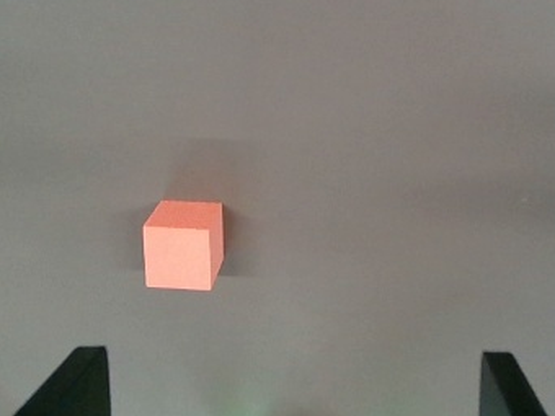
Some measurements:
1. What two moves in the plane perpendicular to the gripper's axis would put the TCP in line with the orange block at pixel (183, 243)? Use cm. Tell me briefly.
Go 12.8 cm to the left and 8.7 cm down.
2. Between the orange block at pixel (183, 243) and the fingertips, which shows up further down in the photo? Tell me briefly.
The fingertips are further down in the photo.
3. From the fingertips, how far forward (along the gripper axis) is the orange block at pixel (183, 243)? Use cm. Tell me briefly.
About 40.0 cm, forward only.
